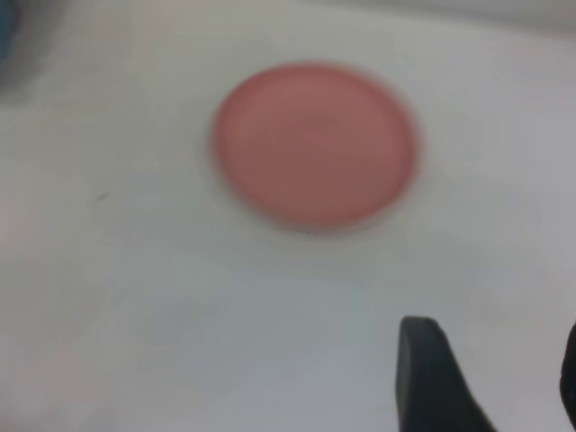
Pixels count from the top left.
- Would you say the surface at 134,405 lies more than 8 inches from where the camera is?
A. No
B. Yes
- B
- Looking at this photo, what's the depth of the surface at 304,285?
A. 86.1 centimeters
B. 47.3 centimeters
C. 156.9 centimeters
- B
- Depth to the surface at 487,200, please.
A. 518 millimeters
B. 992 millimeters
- A
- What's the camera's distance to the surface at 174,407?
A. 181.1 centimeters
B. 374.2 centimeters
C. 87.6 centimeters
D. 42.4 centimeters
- D
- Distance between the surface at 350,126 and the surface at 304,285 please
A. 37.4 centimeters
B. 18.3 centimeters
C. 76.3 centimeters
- B
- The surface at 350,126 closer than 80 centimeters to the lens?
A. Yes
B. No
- A
